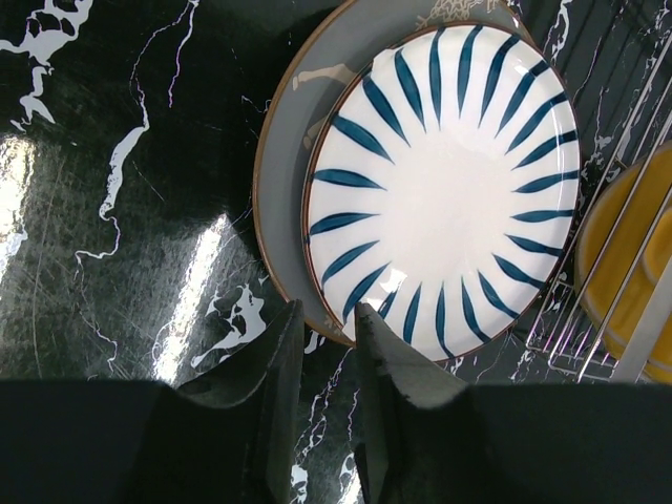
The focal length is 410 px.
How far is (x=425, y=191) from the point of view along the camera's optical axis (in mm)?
238

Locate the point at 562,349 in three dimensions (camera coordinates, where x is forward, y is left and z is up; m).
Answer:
(0.425, -0.235, -0.098)

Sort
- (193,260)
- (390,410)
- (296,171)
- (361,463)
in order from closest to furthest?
(390,410) < (296,171) < (193,260) < (361,463)

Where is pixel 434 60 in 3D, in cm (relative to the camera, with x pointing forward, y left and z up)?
(20.5, -4.9, 9.9)

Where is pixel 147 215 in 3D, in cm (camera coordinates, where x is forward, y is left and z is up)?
(20.6, 9.6, 2.0)

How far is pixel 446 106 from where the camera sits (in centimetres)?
22.2

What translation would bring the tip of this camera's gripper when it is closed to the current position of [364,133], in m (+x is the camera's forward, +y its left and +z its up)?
(0.056, -0.016, 0.081)

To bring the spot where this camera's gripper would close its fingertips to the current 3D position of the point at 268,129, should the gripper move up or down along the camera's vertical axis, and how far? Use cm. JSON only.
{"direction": "up", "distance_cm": 7.4}

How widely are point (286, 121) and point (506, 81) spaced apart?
0.134m

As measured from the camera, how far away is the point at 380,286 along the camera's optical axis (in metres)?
0.242

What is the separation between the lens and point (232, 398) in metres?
0.062

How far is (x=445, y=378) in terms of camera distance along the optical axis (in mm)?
78

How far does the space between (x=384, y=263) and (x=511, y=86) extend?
0.125m

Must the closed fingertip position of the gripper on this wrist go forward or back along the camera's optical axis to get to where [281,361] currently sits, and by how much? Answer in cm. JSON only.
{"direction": "back", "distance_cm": 6.0}

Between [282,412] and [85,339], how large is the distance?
0.553 feet

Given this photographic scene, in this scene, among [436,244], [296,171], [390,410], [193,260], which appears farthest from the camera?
[436,244]

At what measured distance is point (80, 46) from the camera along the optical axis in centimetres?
17.4

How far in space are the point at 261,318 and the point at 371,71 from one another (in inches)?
6.05

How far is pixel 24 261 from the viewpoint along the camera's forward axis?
0.188 meters

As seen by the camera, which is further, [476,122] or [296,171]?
[476,122]

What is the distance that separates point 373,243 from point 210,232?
90 millimetres

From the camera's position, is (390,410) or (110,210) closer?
(390,410)

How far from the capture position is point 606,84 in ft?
1.106

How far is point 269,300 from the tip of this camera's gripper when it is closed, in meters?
0.112

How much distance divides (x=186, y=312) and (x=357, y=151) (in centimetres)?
13.0

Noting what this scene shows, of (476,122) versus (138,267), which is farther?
(476,122)

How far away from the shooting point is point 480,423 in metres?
0.038
